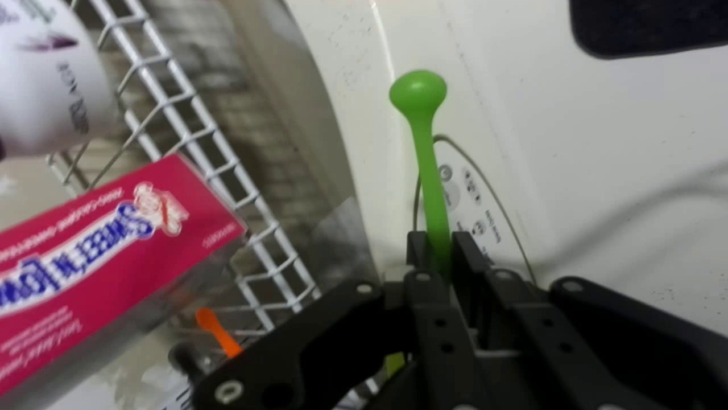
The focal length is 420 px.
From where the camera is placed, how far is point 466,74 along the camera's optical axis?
452 mm

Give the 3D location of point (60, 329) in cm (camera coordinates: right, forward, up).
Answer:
(-13.6, 18.6, -5.4)

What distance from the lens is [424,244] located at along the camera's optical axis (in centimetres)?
15.4

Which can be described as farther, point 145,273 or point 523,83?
point 523,83

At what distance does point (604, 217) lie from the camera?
438 mm

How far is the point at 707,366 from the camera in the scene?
9.1cm

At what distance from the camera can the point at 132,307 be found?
0.208 metres

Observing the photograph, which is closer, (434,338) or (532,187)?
(434,338)

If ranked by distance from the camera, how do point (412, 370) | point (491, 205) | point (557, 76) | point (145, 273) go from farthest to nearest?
point (491, 205), point (557, 76), point (145, 273), point (412, 370)

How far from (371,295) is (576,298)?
5.6 cm

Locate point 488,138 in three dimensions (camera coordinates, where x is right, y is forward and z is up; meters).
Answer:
(0.136, 0.463, 0.076)

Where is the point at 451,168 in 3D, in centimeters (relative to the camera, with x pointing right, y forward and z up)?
(9.1, 44.5, 4.1)

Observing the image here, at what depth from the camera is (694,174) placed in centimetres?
37.6

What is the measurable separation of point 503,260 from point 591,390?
420 mm

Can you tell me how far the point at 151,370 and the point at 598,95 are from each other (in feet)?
1.869

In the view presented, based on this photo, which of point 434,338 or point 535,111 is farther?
point 535,111

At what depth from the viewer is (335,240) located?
0.753 metres

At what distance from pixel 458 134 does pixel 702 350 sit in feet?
1.220

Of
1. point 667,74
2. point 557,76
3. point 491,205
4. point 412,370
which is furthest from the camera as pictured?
point 491,205

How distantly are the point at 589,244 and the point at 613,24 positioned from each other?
22.4 cm

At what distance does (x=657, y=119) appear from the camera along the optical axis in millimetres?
376

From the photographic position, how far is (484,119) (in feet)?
1.511

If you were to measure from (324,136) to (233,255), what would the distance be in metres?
0.424
